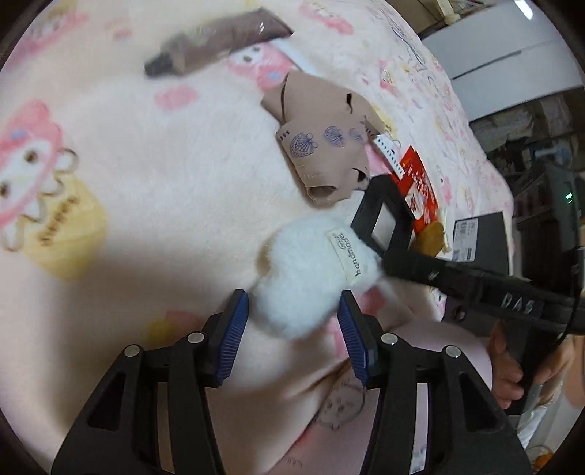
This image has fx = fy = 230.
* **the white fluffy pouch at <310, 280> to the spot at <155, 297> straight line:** 77 mm
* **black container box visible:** yep
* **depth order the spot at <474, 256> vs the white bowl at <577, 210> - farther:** not found
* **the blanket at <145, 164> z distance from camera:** 94 mm
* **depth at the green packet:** can't see any green packet
